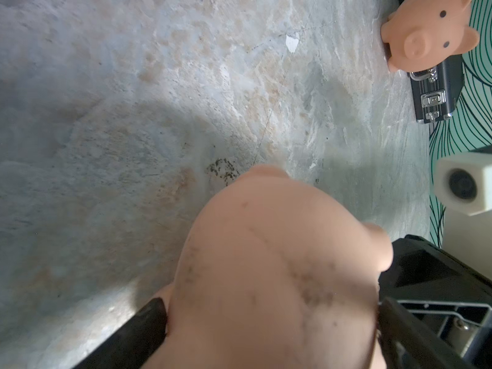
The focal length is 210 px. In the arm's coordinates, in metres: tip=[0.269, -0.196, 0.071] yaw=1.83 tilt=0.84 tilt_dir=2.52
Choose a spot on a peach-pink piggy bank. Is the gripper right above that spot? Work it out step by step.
Peach-pink piggy bank: at (426, 31)
Where the gripper would land: (269, 305)
Offset right in the image ≈ 0.294 m
Offset up in the image ≈ 0.261 m
Image right, in the arm's axes = (cos(yaw), sin(yaw)) = (cos(1.83), sin(1.83)) = (-0.256, 0.967)
Image up, in the arm's axes = (-sin(yaw), cos(yaw)) = (-0.967, -0.256)
Move = offset right × image right + offset up × image up = 0.294 × (-0.256, 0.967) + 0.261 × (-0.967, -0.256) = (-0.328, 0.217) m
Target = tip + move = (0.269, -0.196) + (-0.328, 0.217) = (-0.059, 0.021) m
Distance to move = √((-0.328)² + 0.217²) = 0.393 m
Lined up (within 0.02 m)? 0.393 ≥ 0.02, so no
